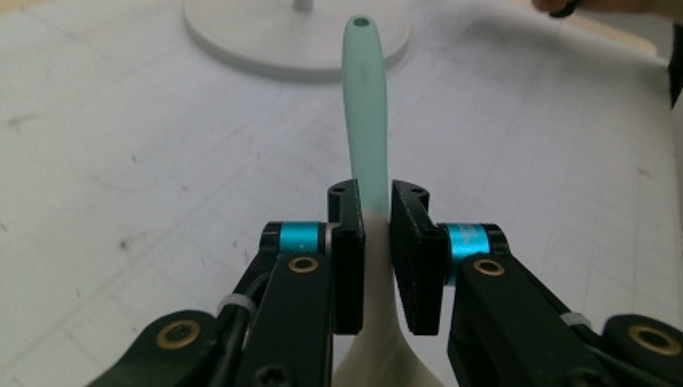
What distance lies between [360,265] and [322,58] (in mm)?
232

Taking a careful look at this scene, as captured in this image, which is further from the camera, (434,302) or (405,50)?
(405,50)

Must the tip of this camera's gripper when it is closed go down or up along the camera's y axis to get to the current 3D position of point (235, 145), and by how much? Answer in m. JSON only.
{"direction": "up", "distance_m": 0.037}

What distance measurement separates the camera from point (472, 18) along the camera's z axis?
1.278 feet

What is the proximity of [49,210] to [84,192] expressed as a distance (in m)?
0.02

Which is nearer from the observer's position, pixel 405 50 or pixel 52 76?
pixel 52 76

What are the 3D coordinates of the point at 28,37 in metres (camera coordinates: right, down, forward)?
(-0.231, -0.115, 0.256)

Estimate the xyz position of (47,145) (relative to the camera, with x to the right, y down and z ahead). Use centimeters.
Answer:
(-16.8, -2.7, 19.8)

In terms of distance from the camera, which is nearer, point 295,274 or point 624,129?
point 295,274

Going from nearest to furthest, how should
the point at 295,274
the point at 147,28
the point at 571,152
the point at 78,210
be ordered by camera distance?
the point at 295,274
the point at 78,210
the point at 571,152
the point at 147,28

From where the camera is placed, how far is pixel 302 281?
6.6 centimetres

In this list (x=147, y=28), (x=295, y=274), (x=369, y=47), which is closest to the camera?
(x=295, y=274)

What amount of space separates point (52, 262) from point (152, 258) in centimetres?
4.2

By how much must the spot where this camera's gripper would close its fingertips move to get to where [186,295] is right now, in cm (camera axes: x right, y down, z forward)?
(-8.0, 3.9, 4.4)

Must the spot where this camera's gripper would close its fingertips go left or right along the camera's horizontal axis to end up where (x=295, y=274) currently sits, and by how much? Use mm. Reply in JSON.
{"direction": "left", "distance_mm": 19}

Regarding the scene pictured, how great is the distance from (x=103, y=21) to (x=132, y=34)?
0.03m

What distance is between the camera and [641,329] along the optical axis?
56 mm

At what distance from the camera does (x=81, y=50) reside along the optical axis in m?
0.26

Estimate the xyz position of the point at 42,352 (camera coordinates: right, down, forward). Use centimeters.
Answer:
(-11.7, 6.2, 13.6)

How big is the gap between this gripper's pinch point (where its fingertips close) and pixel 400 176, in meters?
0.11

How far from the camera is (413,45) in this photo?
330mm

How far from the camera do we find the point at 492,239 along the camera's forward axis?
83 mm

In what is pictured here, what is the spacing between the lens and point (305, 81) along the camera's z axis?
0.27m

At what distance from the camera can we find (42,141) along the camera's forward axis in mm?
200

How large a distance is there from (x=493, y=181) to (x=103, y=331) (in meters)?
0.23

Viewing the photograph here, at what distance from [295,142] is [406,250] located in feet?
0.51

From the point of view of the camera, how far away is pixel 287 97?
0.841ft
